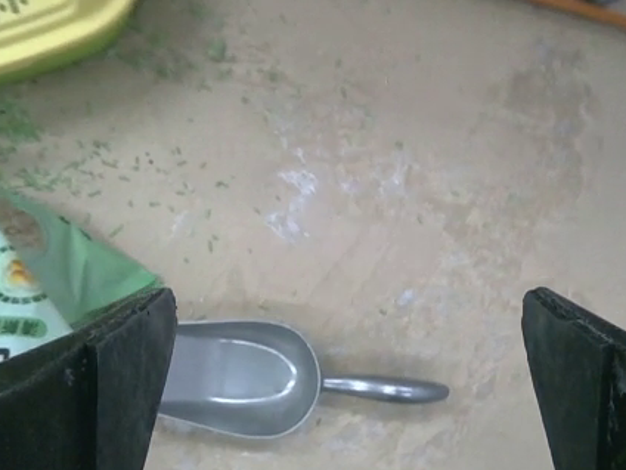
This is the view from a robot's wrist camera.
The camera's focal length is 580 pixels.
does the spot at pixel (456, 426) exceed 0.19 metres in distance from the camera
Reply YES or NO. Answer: YES
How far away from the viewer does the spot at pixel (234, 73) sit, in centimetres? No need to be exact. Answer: 48
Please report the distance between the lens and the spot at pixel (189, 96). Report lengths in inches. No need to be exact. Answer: 19
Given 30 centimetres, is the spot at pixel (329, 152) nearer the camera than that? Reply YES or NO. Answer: NO
